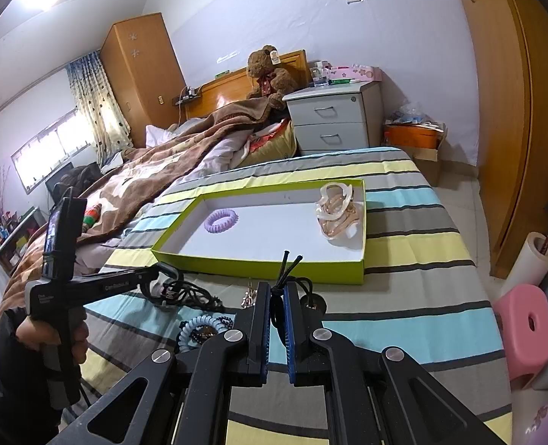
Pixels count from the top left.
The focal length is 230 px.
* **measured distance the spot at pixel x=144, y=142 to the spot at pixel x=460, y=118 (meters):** 2.82
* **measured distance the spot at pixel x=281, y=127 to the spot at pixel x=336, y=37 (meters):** 0.74
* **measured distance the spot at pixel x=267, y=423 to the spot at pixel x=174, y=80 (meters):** 2.66
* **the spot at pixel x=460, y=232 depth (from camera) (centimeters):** 78
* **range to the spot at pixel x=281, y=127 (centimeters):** 116
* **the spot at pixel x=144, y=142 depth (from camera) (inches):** 87
